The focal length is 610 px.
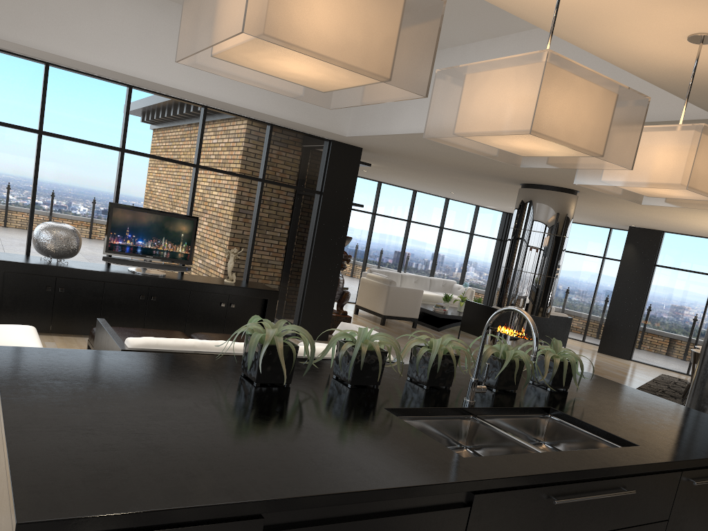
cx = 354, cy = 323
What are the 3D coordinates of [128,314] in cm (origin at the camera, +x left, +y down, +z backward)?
(246, -11, -665)

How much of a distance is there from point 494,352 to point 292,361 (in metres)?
1.08

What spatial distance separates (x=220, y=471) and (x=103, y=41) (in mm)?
5936

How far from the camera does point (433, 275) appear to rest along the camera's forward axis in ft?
48.3

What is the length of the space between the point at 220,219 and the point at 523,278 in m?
4.35

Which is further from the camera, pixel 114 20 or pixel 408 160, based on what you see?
pixel 408 160

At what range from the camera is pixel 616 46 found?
116 inches

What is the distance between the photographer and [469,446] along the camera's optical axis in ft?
7.76

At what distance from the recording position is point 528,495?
176 centimetres

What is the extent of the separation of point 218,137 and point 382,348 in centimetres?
580

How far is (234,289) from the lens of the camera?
23.4ft

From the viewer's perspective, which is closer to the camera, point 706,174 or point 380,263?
point 706,174

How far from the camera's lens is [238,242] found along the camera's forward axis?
7.85m

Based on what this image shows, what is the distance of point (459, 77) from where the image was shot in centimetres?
219

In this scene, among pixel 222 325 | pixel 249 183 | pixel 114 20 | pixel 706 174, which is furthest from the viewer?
pixel 249 183

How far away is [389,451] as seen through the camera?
1.71 metres

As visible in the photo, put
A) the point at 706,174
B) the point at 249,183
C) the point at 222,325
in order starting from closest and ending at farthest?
the point at 706,174
the point at 222,325
the point at 249,183

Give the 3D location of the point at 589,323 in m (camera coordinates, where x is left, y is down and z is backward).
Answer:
(-5.58, 0.00, -14.48)

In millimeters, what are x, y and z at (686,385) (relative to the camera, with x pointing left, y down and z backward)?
(-5878, 1088, -10800)

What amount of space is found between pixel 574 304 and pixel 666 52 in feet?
40.7

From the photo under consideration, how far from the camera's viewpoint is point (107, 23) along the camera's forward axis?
5958 millimetres

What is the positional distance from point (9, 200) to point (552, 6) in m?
5.88

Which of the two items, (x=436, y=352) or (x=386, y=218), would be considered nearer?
(x=436, y=352)
